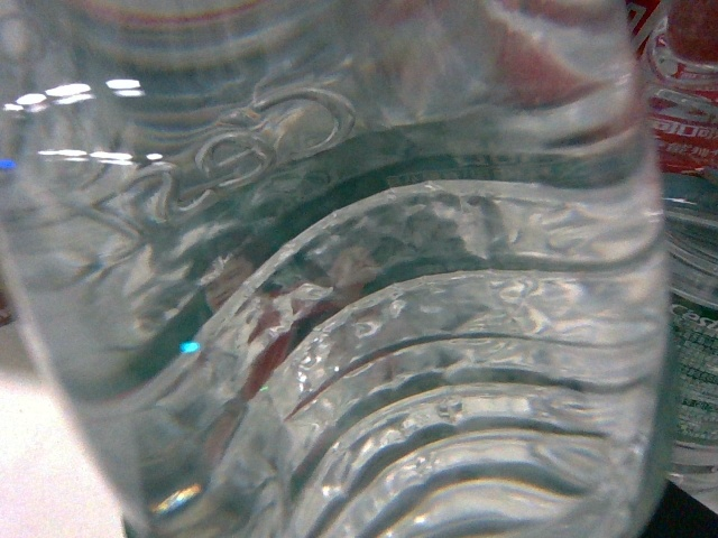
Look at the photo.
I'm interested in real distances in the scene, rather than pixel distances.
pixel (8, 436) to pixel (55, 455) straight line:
40 mm
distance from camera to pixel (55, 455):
235 mm
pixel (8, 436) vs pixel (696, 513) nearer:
pixel (696, 513)
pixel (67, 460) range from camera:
232 mm
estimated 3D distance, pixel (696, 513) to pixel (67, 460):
270 mm
